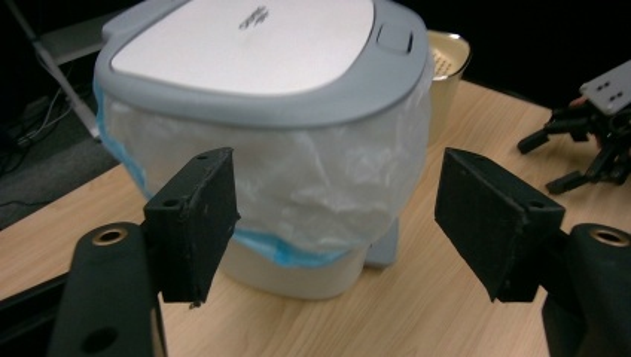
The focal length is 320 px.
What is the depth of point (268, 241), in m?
0.22
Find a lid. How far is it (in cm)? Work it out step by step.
Position in the image: (279, 63)
Edges: (97, 63), (424, 63)
Size in pixels = 424 - 97 = 327 px
True size ≈ 18.3 cm
Depth = focal length · true size / size in pixels = 320 · 18.3 / 327 = 17.9 cm
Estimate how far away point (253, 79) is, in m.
0.17
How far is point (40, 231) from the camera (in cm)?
41.7
